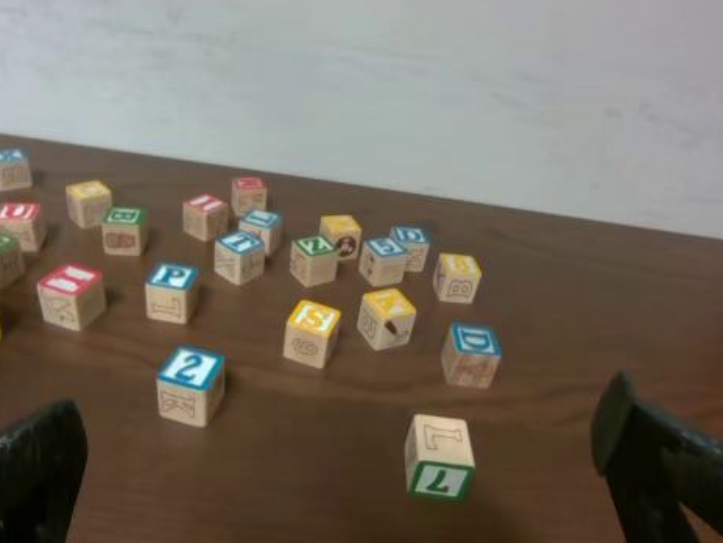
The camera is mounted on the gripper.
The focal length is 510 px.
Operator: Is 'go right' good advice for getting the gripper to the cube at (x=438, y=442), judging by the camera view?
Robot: yes
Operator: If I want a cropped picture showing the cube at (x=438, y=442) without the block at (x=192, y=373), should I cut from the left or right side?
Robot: left
